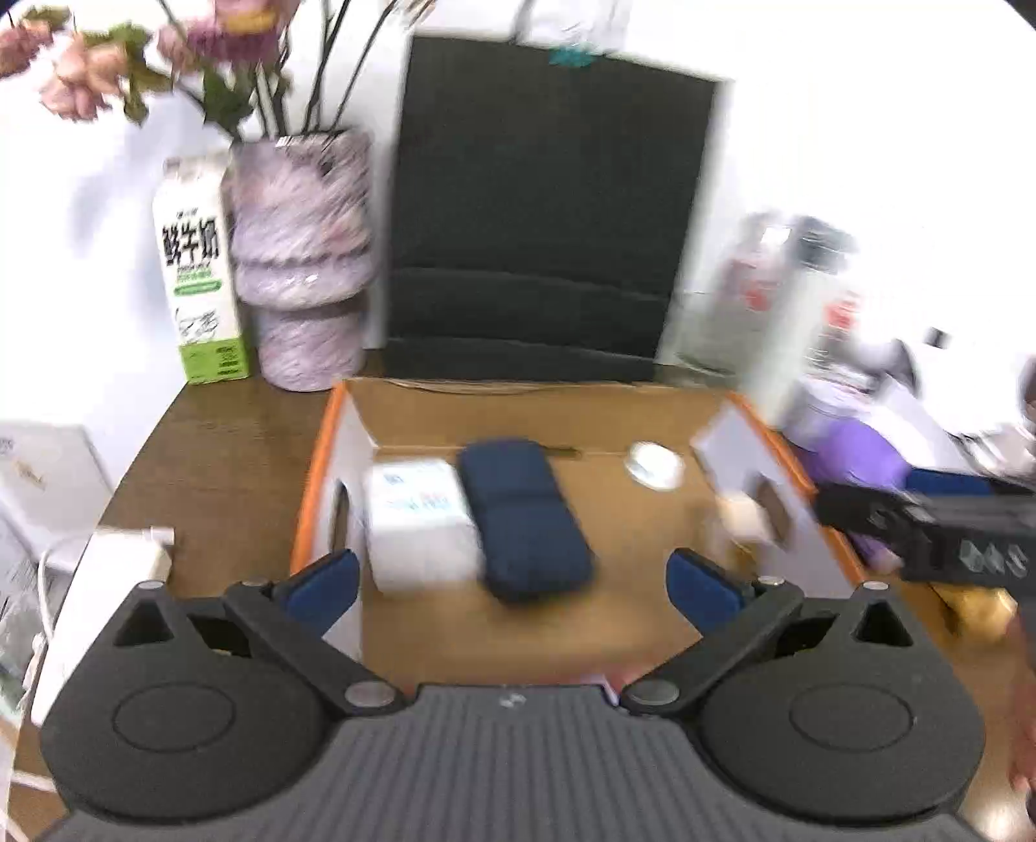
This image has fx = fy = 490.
If someone named the wrong side of the white tissue packet at (417, 517) for the white ribbed jar lid from the camera's view, which side would the error say: right or left?
Answer:
left
Would the white tissue packet at (417, 517) have to shift left in the image to move horizontally toward the white ribbed jar lid?
Answer:
no
